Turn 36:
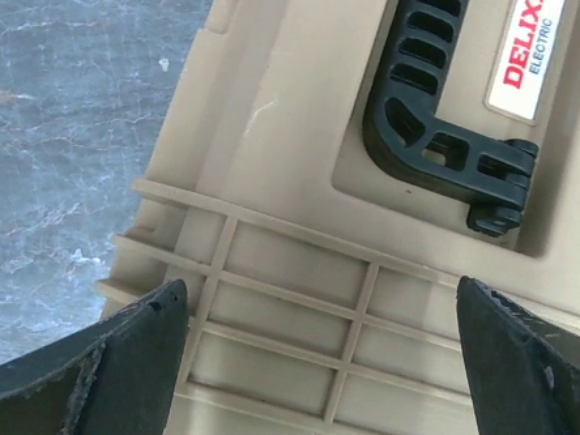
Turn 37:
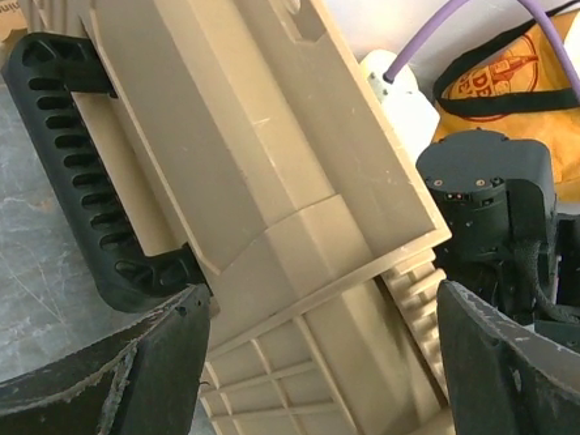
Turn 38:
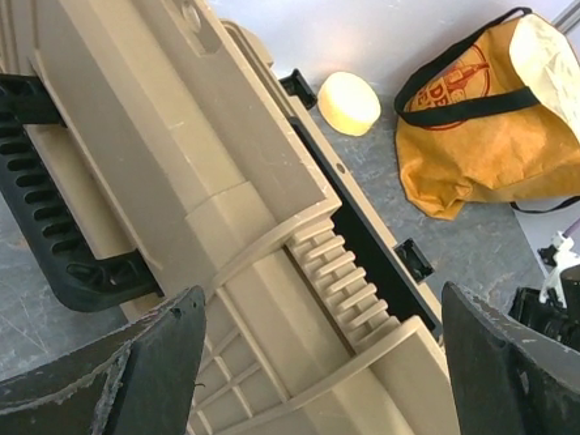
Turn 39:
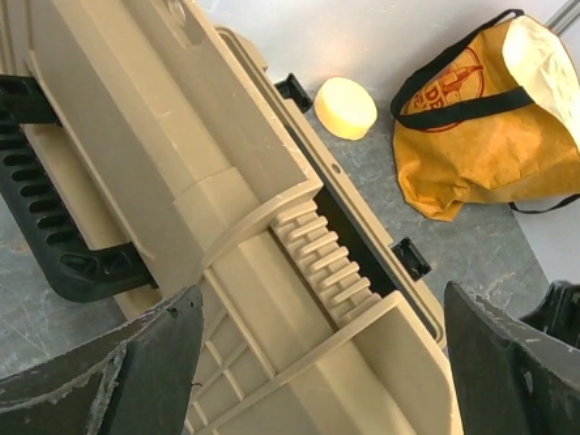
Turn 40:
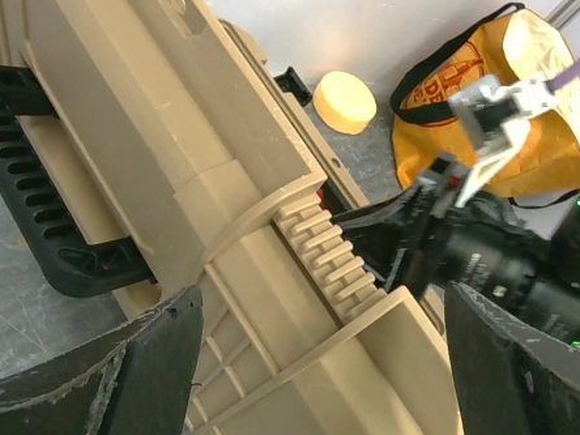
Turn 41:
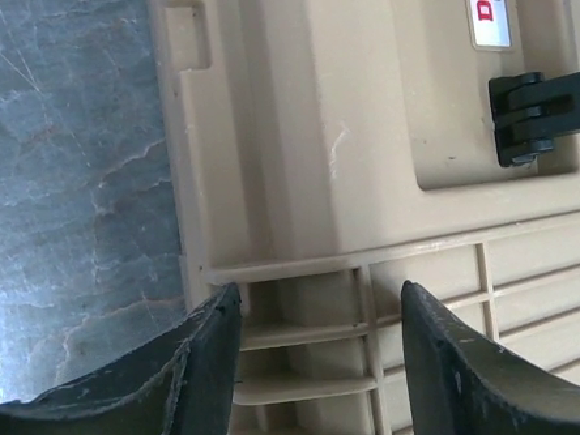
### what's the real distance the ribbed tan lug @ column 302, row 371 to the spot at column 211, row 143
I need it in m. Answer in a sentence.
The distance of the ribbed tan lug @ column 302, row 371 from the spot at column 211, row 143 is about 0.075 m.

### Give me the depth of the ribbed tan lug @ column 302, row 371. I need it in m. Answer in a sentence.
The depth of the ribbed tan lug @ column 302, row 371 is 0.153 m.

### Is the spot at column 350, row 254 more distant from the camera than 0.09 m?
Yes

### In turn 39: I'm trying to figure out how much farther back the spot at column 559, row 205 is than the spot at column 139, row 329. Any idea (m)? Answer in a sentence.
The spot at column 559, row 205 is farther from the camera than the spot at column 139, row 329 by 0.797 m.

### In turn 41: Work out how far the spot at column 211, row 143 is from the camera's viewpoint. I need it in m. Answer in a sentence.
The picture puts the spot at column 211, row 143 at a depth of 0.160 m.

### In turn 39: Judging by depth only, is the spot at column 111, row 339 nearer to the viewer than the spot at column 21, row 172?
Yes

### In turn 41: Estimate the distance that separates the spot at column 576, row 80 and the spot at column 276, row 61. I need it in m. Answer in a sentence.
Taking depth into account, the spot at column 576, row 80 and the spot at column 276, row 61 are 0.107 m apart.

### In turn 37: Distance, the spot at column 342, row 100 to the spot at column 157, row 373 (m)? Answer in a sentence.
The distance separating the spot at column 342, row 100 and the spot at column 157, row 373 is roughly 0.113 m.

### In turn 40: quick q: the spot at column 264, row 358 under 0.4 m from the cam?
Yes

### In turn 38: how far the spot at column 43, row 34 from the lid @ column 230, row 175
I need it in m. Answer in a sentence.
The 3D distance between the spot at column 43, row 34 and the lid @ column 230, row 175 comes to 0.137 m.

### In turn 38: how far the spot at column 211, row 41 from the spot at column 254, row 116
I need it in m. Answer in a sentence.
In the real scene, the spot at column 211, row 41 and the spot at column 254, row 116 are separated by 0.037 m, point to point.

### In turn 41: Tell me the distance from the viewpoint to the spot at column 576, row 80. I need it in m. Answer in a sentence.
The depth of the spot at column 576, row 80 is 0.172 m.

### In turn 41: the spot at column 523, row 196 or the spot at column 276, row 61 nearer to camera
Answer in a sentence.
Looking at the spot at column 523, row 196 and the spot at column 276, row 61, what sits nearer the lens is the spot at column 276, row 61.

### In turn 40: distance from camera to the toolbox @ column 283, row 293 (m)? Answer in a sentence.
The toolbox @ column 283, row 293 appears at a camera distance of 0.193 m.

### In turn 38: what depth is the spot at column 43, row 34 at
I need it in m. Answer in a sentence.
By my estimate, the spot at column 43, row 34 is 0.269 m from the camera.

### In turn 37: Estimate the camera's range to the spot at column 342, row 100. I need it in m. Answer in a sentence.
The range from the camera to the spot at column 342, row 100 is 0.179 m.

